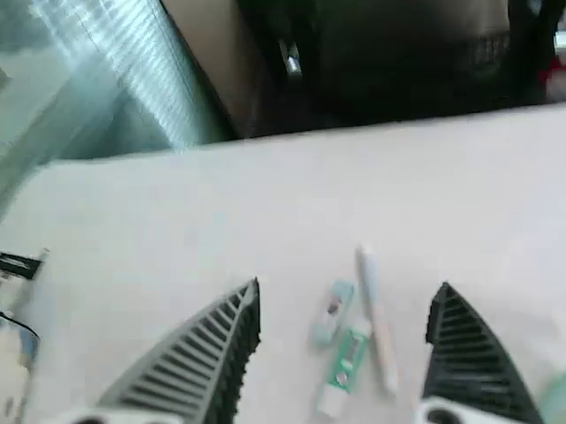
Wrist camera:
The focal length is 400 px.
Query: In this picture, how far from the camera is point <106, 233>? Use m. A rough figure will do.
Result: 0.50m
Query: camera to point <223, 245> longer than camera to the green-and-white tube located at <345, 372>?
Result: yes
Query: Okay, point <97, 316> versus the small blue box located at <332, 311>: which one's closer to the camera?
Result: the small blue box located at <332, 311>
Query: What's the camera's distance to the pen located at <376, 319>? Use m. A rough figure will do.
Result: 0.35m
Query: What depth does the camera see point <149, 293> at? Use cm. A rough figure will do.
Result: 42cm
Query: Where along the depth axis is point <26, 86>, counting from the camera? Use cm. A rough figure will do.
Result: 68cm
